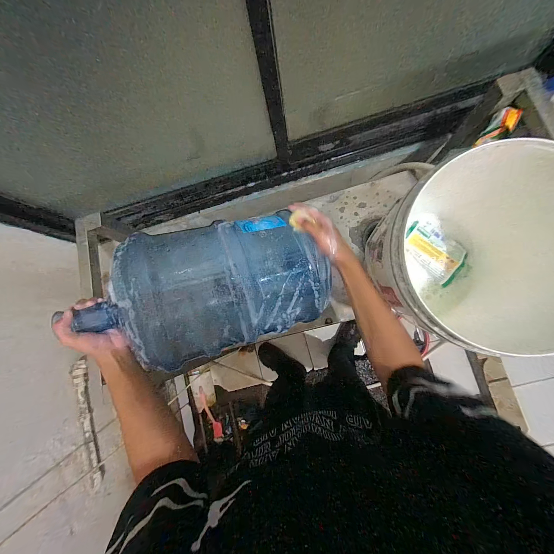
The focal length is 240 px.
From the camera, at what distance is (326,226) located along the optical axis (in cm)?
44.3

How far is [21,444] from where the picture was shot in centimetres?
71.1

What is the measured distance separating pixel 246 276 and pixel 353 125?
0.566 meters

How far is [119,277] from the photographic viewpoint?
36.1 cm

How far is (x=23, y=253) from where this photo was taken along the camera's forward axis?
782 mm

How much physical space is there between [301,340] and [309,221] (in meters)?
1.048

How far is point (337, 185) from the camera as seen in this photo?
82.4 centimetres

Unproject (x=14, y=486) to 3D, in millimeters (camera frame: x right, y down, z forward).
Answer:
(-720, 574, 660)

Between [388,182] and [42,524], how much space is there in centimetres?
134.6

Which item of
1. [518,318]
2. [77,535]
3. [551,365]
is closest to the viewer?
[518,318]

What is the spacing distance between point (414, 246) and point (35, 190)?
93.3 cm

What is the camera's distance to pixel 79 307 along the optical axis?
1.371 feet

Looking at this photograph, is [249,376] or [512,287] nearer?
[512,287]

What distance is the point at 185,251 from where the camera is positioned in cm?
39.7

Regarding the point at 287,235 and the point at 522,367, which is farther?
the point at 522,367

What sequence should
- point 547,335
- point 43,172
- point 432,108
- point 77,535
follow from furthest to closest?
point 77,535, point 432,108, point 43,172, point 547,335

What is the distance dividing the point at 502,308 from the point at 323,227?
0.422 meters

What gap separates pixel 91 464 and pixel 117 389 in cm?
71.5

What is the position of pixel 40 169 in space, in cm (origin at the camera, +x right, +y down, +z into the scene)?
(-53.6, -24.3, 54.6)

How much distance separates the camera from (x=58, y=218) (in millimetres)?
657

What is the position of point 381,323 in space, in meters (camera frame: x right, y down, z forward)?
(0.175, 0.077, 0.403)

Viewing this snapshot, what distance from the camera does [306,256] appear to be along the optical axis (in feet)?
1.472

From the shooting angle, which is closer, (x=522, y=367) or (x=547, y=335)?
(x=547, y=335)
